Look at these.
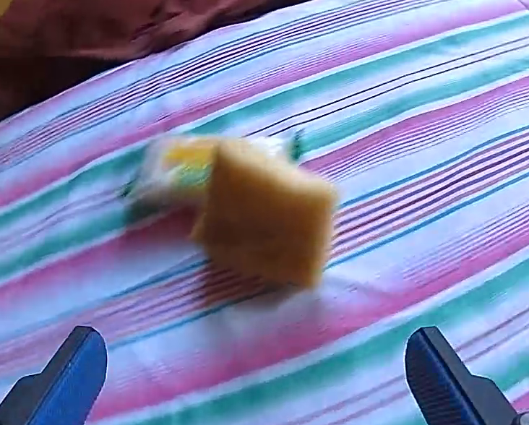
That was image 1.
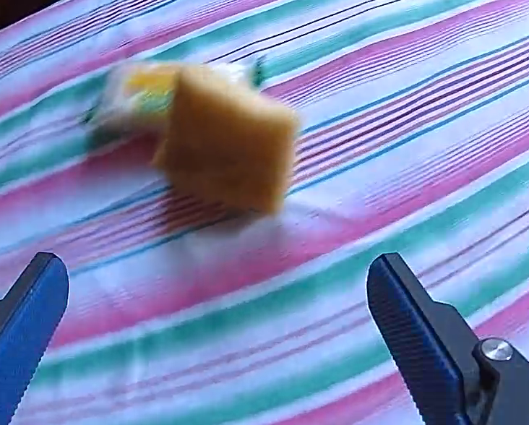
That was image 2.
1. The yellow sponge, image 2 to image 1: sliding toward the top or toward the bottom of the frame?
toward the bottom
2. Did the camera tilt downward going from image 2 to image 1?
no
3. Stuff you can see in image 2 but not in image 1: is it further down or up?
down
